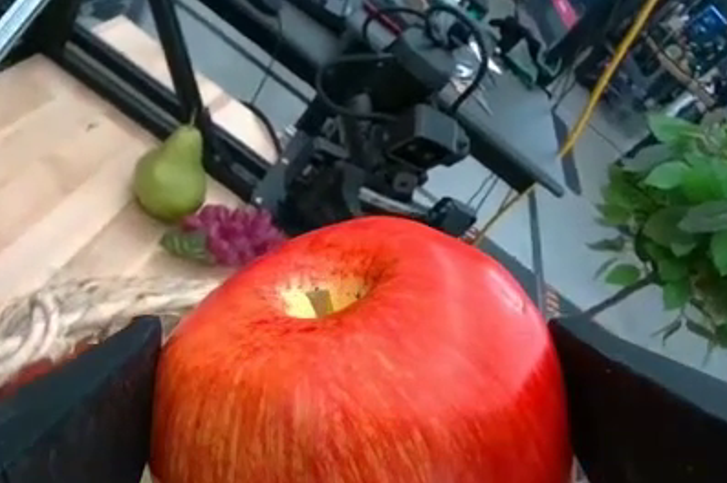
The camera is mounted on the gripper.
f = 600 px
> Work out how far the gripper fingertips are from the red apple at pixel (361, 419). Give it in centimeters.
3
